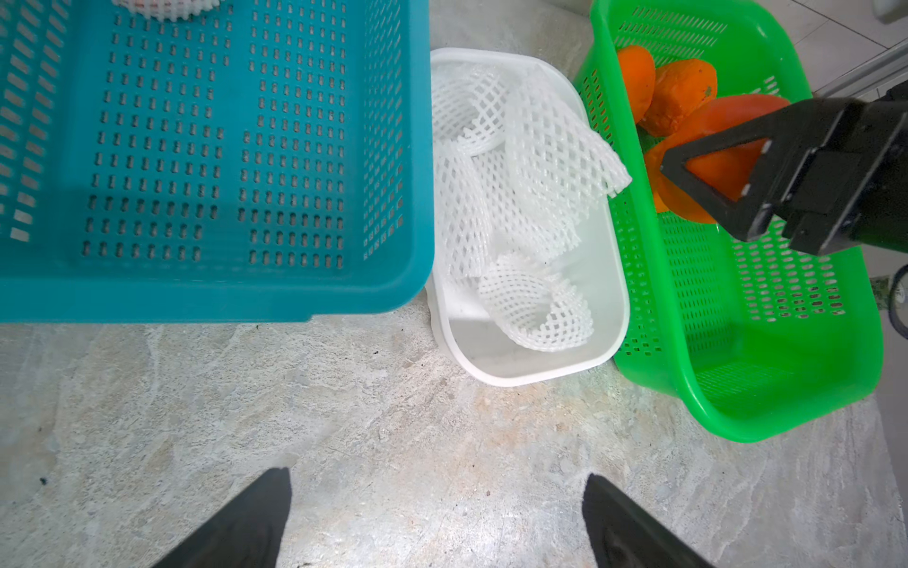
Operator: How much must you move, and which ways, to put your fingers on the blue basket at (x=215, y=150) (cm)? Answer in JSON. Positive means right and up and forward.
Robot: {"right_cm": -17.0, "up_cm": 7.3, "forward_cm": 19.9}
